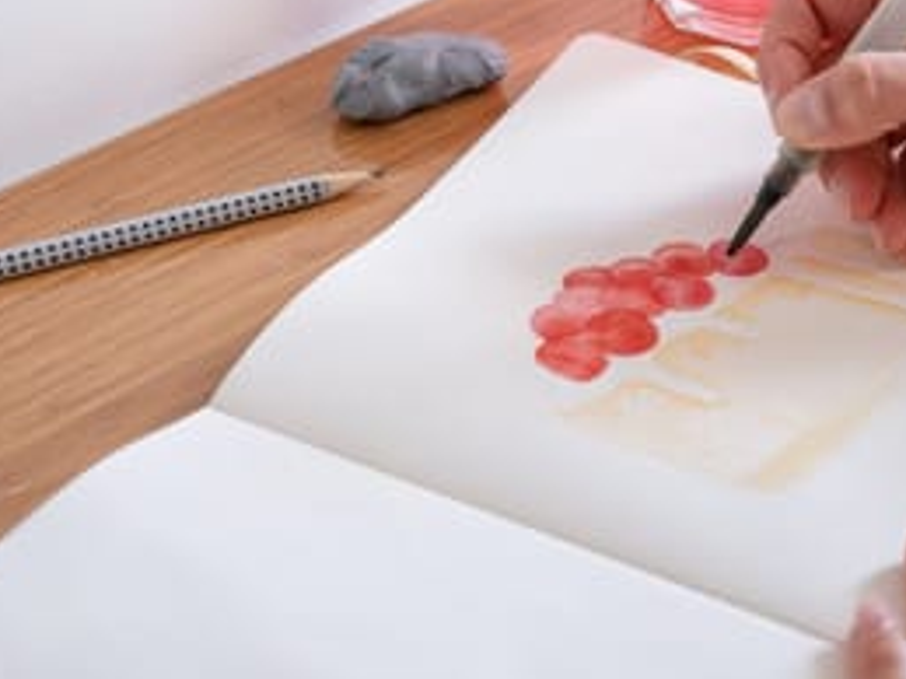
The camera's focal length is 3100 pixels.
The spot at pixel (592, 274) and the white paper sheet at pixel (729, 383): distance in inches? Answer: 2.0 in
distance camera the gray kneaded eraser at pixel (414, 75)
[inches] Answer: 32.4 in
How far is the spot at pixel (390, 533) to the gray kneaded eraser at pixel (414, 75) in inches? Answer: 6.9 in
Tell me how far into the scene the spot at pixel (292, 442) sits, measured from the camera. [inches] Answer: 27.7 in
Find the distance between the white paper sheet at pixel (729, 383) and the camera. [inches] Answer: 28.7 in
